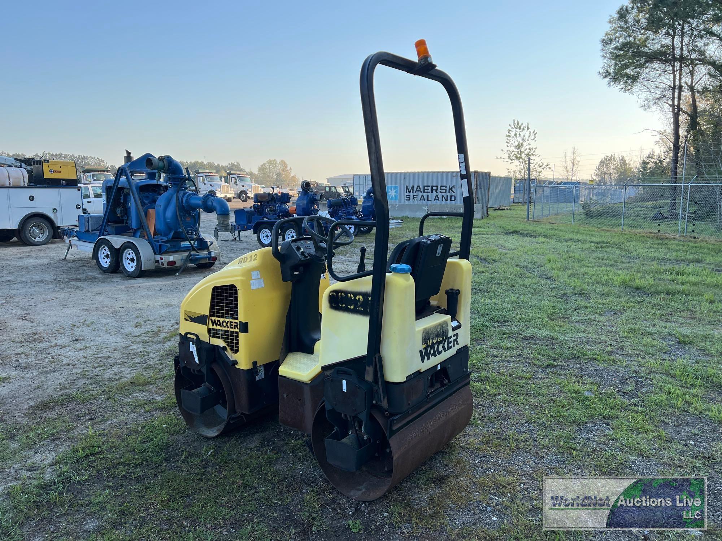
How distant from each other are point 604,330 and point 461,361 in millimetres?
3621

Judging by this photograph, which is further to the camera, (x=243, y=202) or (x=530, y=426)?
(x=243, y=202)

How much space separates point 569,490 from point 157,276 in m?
8.97

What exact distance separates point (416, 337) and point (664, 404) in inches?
104

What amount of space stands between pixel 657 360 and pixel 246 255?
4.12 meters

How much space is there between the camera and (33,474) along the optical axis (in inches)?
122

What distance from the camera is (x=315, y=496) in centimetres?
286

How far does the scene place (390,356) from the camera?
2465 millimetres

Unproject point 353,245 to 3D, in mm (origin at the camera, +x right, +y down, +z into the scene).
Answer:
(-241, -780, 15109)

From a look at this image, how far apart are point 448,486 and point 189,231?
27.5ft

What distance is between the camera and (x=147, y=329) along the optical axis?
6.25 meters

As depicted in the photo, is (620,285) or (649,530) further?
(620,285)

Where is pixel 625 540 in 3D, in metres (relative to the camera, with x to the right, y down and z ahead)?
(1.36, 1.39, 2.50)

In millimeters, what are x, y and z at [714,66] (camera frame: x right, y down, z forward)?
(14746, -8489, 20250)

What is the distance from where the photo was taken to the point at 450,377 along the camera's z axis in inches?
116

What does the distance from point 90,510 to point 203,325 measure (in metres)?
1.25

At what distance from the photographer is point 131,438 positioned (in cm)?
351

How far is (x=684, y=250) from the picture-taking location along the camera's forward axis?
40.0 feet

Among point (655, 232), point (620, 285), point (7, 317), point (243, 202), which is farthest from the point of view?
point (243, 202)

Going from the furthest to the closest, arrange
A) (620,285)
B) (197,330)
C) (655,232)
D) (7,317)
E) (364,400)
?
(655,232), (620,285), (7,317), (197,330), (364,400)

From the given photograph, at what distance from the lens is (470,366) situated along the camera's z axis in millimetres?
4734

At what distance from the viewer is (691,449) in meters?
3.26
